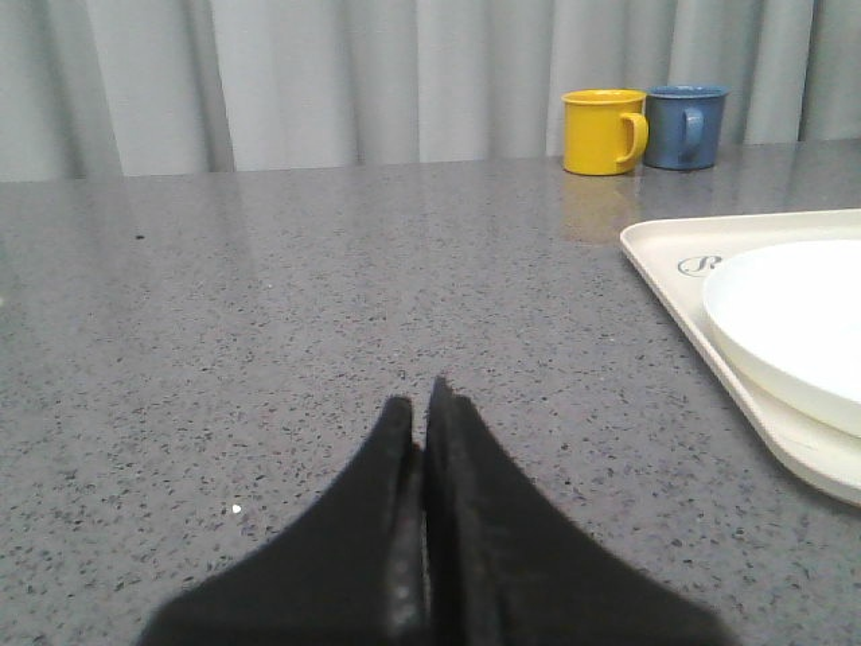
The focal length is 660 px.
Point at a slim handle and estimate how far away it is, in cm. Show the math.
Location: (692, 115)
Edges: (691, 157), (694, 108)
Span in pixels = √((694 − 691)² + (157 − 108)²) = 49 px
Physical span ≈ 4.3 cm
Depth = focal length × physical span ÷ span in pixels = 660 × 4.3 ÷ 49 = 57.9 cm
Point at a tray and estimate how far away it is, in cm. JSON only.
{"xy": [674, 255], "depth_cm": 41.2}
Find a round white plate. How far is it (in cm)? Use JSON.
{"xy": [782, 303], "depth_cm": 33.8}
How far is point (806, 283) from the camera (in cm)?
35.3
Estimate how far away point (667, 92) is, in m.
0.647
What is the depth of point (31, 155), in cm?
67.9
